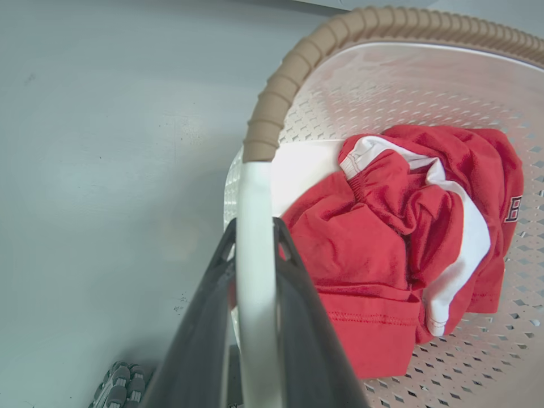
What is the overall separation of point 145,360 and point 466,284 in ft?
1.287

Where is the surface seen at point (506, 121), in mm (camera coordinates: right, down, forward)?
(186, -66, 226)

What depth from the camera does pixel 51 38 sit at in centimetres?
32.8

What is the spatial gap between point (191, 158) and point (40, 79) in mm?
210

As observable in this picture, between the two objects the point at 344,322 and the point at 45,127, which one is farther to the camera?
the point at 45,127

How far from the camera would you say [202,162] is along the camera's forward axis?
15.87 inches

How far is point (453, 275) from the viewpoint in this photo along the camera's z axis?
0.212 meters

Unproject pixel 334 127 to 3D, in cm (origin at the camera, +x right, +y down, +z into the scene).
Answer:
(5.0, -6.1, 22.8)

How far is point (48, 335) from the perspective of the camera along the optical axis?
0.321 meters

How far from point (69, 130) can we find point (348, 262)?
1.219 feet

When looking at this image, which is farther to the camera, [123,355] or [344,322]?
[123,355]

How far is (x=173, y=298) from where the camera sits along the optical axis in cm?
37.0

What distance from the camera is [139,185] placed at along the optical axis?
1.208ft

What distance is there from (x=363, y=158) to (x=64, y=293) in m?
0.387

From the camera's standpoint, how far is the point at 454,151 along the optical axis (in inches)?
8.95

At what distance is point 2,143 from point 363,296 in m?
0.429

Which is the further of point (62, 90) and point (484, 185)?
point (62, 90)

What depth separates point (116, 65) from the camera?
357 millimetres

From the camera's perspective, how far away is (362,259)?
0.628ft

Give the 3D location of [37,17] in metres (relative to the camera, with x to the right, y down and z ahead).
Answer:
(-0.293, -0.235, 0.321)

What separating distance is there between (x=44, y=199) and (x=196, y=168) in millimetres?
197
